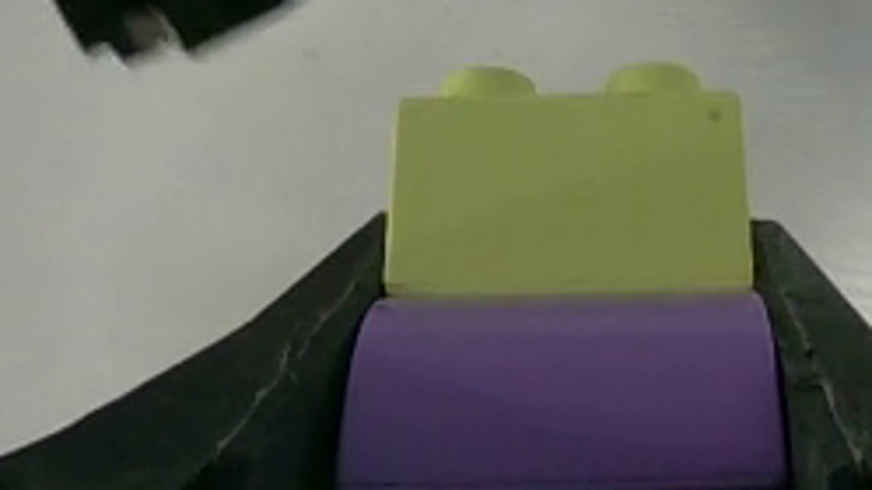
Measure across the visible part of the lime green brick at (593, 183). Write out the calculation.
True size ≈ 3.3 cm
Edge pixels: (390, 183), (744, 183)
Size in the image = 744 − 390 = 354 px
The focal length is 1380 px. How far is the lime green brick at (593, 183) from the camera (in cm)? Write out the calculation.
Distance from the camera = focal length × true size ÷ size in the image = 1380 × 3.3 ÷ 354 = 12.9 cm
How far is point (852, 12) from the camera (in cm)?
35.9
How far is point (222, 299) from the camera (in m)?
0.540
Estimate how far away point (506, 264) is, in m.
0.125
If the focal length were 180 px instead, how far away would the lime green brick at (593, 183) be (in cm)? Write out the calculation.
Distance from the camera = focal length × true size ÷ size in the image = 180 × 3.3 ÷ 354 = 1.7 cm
